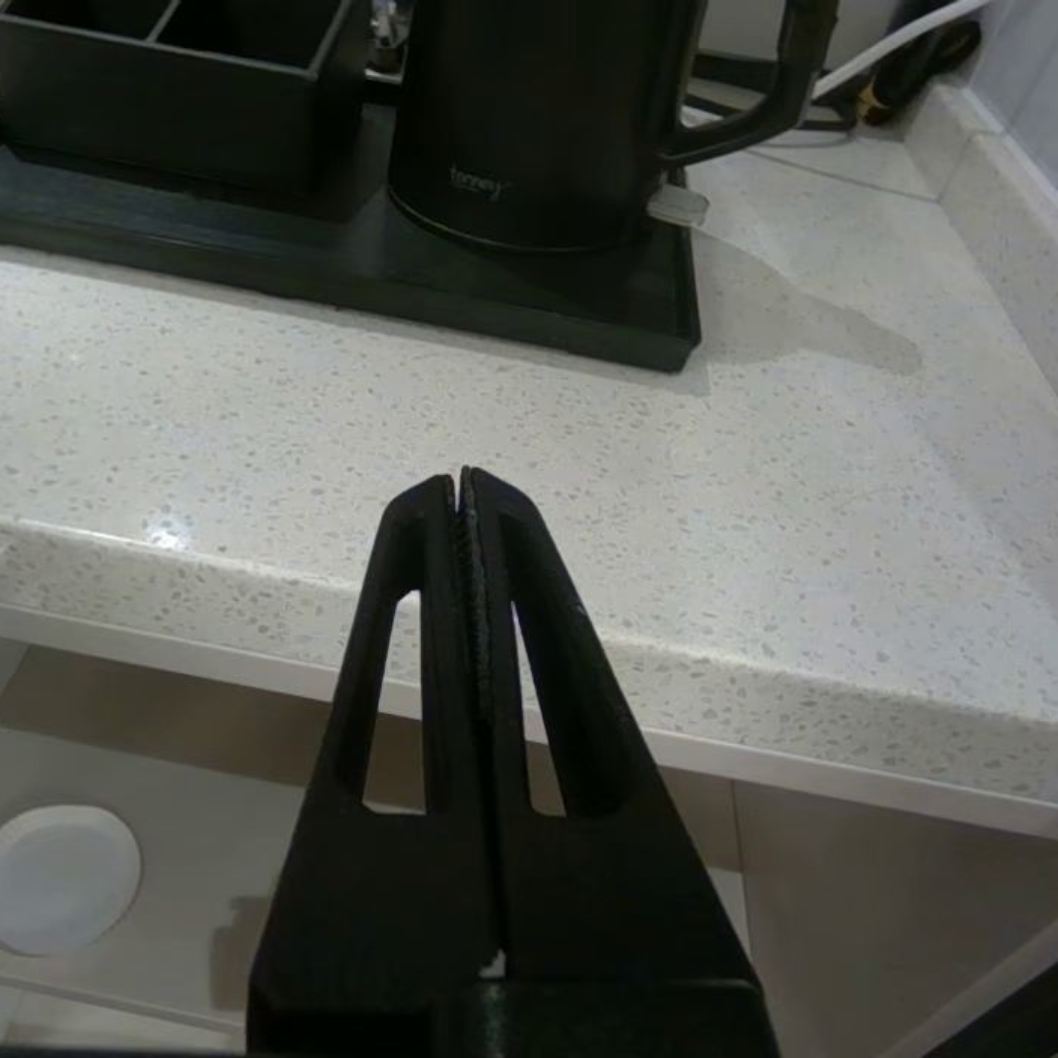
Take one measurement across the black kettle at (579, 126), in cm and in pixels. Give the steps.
Actual size ~ 17.9 cm
Opposite edges: (395, 126), (792, 126)
Size in the image = 792 - 395 = 397 px
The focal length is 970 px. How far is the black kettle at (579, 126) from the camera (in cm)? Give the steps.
Distance from the camera = focal length * actual size / size in the image = 970 * 17.9 / 397 = 43.7 cm
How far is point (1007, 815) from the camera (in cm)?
31.9
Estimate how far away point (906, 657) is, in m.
0.302
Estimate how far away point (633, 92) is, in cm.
41.1
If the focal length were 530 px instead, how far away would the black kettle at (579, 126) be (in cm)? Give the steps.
Distance from the camera = focal length * actual size / size in the image = 530 * 17.9 / 397 = 23.9 cm
